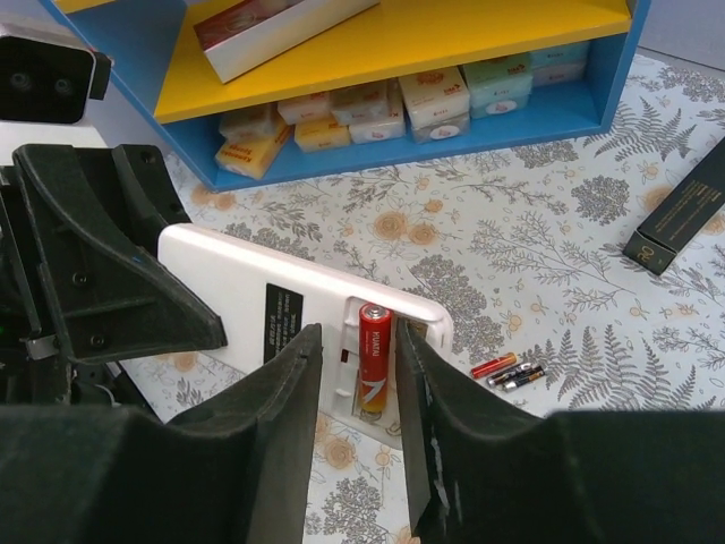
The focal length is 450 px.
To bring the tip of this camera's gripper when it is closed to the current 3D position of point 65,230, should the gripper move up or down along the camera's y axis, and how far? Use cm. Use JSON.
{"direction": "up", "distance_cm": 4.0}

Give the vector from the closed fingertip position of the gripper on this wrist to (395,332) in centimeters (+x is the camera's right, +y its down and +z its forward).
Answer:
(1.2, -0.1, -0.5)

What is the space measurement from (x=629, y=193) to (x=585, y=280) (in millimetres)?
115

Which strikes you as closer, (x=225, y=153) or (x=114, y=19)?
(x=114, y=19)

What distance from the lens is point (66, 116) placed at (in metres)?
0.226

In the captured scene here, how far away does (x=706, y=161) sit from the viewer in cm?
41.1

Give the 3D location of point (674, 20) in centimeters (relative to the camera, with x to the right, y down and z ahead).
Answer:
(37.1, -30.5, 52.5)

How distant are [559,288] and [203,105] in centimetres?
42.1

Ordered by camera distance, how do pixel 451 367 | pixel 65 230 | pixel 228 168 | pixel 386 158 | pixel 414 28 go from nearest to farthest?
pixel 451 367, pixel 65 230, pixel 414 28, pixel 386 158, pixel 228 168

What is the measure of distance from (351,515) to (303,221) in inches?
13.10

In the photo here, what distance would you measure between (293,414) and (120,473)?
0.057 meters

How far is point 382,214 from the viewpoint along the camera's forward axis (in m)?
0.534

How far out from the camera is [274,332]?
0.167 metres

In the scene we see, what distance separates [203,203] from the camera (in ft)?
2.029

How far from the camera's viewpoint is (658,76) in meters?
0.523

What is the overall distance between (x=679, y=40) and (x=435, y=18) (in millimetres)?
321

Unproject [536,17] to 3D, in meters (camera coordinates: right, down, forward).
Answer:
(0.163, -0.244, 0.414)

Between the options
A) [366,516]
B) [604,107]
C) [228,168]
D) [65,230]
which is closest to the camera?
[65,230]

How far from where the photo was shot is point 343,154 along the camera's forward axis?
577 mm

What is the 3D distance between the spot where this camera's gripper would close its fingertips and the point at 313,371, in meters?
0.036

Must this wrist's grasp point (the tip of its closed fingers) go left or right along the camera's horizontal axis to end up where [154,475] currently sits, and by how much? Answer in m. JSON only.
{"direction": "left", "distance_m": 0.016}

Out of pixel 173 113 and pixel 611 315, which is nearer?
pixel 611 315

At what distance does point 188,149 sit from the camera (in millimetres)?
557

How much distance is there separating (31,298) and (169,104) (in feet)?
1.198

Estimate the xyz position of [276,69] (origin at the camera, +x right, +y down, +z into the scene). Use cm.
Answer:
(-9.3, -22.3, 47.7)

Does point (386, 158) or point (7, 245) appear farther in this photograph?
point (386, 158)

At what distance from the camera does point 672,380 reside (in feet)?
1.256
